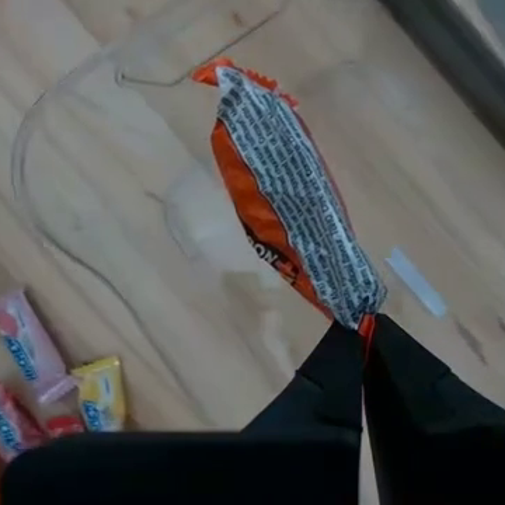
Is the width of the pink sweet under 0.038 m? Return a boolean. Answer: True
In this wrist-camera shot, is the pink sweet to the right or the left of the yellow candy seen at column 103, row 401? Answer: Left.
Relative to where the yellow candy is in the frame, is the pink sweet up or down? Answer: Up.
